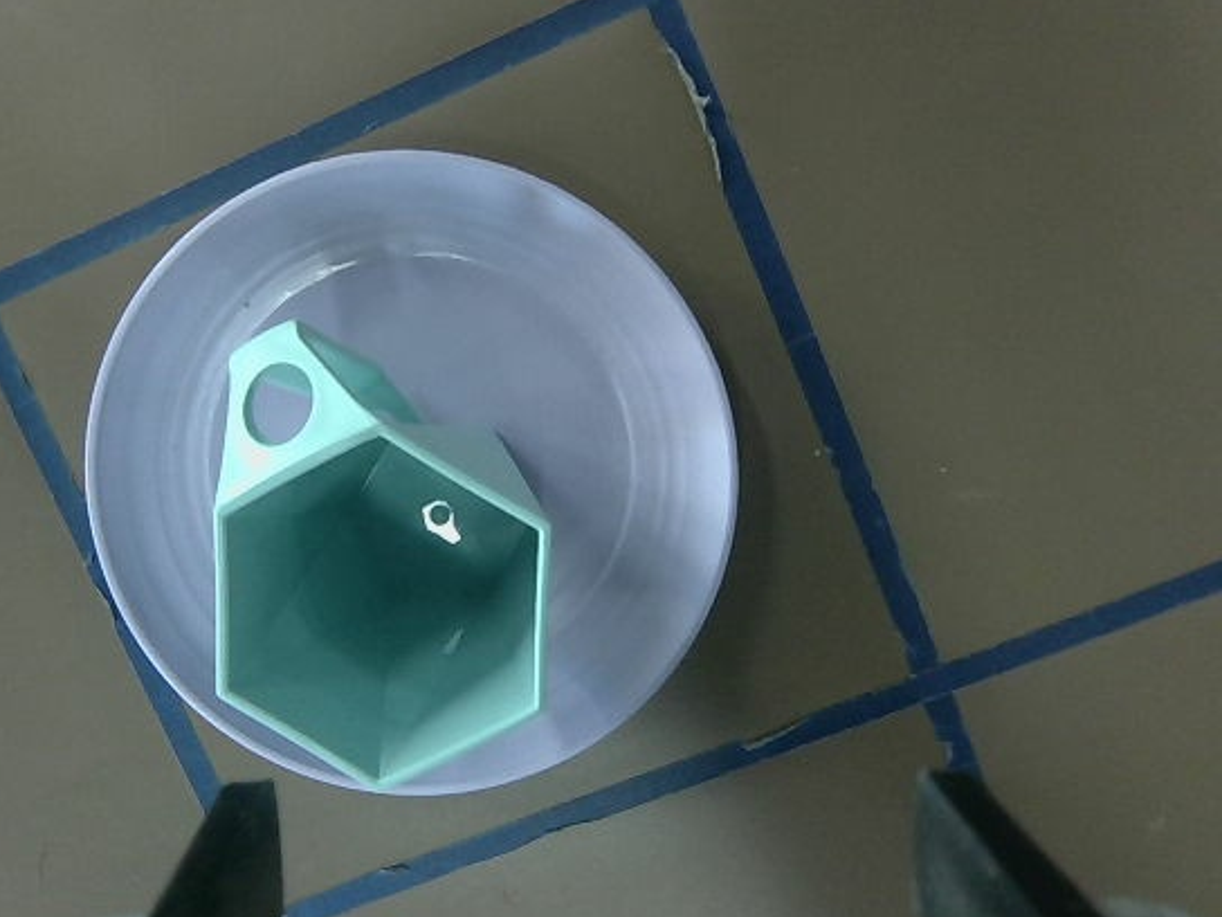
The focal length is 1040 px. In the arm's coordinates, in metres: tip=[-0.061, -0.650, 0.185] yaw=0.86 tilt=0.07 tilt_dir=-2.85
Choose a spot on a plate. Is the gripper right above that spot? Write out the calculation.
Plate: at (506, 304)
Spot straight below the gripper: (582, 559)
Error right in the image ≈ -0.022 m
Error up in the image ≈ 0.082 m
Image right, in the arm's axes = (cos(yaw), sin(yaw)) = (cos(0.86), sin(0.86)) = (0.652, 0.758)
Image up, in the arm's axes = (-sin(yaw), cos(yaw)) = (-0.758, 0.652)
Move = error right × image right + error up × image up = -0.022 × (0.652, 0.758) + 0.082 × (-0.758, 0.652) = (-0.076, 0.037) m
New position = tip + move = (-0.061, -0.650) + (-0.076, 0.037) = (-0.137, -0.613) m
Length of the move = √((-0.076)² + 0.037²) = 0.085 m
Lined up (within 0.02 m)? 0.085 ≥ 0.02, so no
